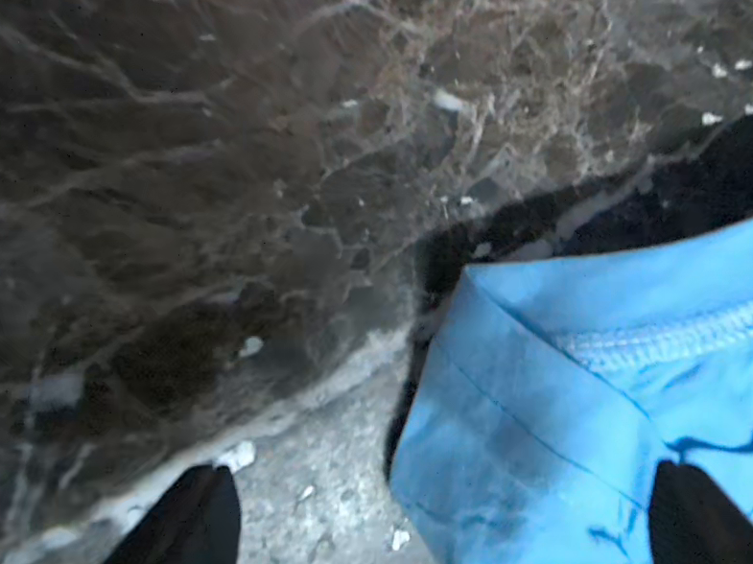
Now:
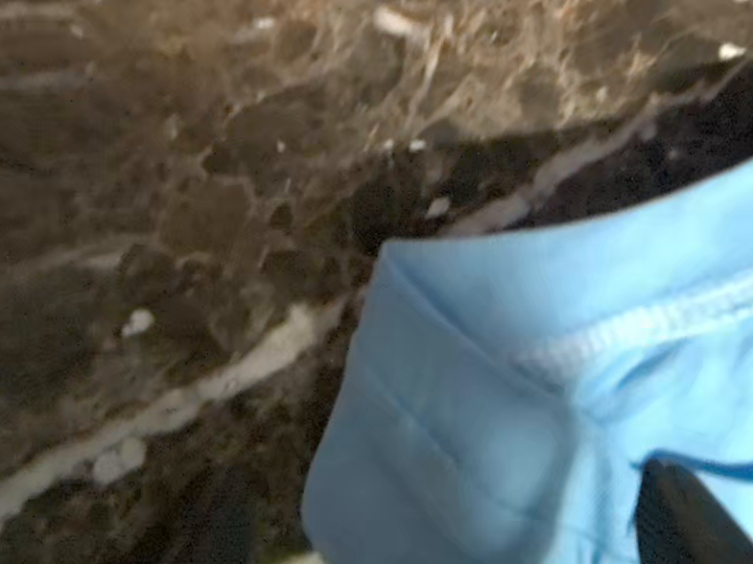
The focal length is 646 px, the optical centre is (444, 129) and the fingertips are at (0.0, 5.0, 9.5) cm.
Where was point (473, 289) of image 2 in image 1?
[535, 298]
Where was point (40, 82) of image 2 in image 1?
[180, 154]
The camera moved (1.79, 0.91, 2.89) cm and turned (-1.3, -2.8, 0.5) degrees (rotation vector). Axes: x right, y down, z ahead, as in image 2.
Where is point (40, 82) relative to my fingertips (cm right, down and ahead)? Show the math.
Match in image 1: (180, 154)
Lens distortion: small
Corrected for the turn = (180, 154) rotated by (1.3, 2.8, -0.5) degrees = (216, 141)
Shift in x = 216 - 40 = 176 px
Pixels from centre = 216 - 444 = -228 px
Depth = (focal length × move right - pixels from centre × move ahead) / shift = (646 × 1.79 - (-228) × 2.89) / 176 = (1156.34 - (-658.92)) / 176 = 1815.26 / 176 = 10.3 cm
Right of the camera = (x - centre x) × depth / focal length = (40 - 444) × 10.3 / 646 = -6.4 cm
Down from the camera = (y - centre y) × depth / focal length = (82 - 129) × 10.3 / 646 = -0.7 cm
From the fingertips = (right, down, depth) - fingertips = (-6.4, -0.7, 10.3) - (0.0, 5.0, 9.5) = (-6.4, -5.7, 0.8) cm
If I closed now, would that point be between the fingertips? no
